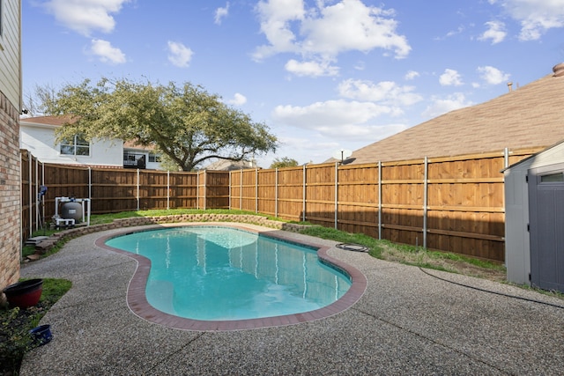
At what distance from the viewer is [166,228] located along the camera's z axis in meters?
12.4

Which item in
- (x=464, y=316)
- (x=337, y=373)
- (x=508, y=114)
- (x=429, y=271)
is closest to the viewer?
(x=337, y=373)

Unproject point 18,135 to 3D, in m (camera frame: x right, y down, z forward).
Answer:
(-4.30, -0.86, 4.68)

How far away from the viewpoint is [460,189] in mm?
7078

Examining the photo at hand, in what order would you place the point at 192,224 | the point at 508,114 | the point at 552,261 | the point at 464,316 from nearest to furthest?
the point at 464,316 → the point at 552,261 → the point at 508,114 → the point at 192,224

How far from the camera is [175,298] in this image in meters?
5.40

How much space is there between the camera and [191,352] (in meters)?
2.81

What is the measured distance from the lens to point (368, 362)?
2641 millimetres

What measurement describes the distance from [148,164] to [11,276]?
25806 millimetres

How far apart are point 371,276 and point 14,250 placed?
19.7 feet

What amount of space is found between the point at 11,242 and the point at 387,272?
20.9 ft

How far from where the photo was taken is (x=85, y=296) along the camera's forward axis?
432 centimetres

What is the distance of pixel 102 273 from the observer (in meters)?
5.54

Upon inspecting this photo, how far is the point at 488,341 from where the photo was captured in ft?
9.84

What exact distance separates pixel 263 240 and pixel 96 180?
351 inches

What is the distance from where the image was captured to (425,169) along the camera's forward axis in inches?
305

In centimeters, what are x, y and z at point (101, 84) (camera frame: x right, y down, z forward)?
(-1204, -695, 1919)

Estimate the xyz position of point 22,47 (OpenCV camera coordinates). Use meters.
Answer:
(-4.54, -2.47, 5.03)

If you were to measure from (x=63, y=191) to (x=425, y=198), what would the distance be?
13481 mm

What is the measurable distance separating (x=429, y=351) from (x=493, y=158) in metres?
5.45

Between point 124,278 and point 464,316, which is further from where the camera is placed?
point 124,278

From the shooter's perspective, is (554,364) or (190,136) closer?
(554,364)

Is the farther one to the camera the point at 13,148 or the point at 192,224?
the point at 192,224
